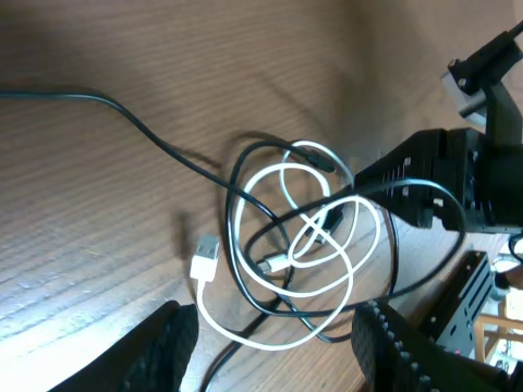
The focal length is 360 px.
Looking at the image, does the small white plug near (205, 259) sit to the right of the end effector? No.
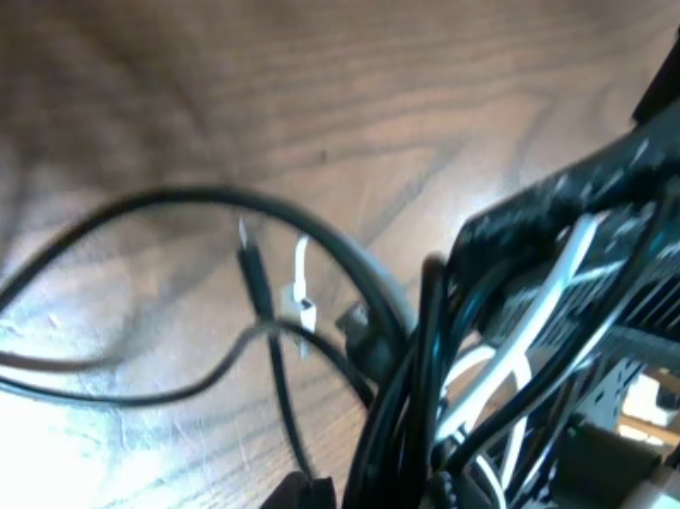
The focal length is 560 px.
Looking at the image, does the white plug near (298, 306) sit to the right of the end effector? No.
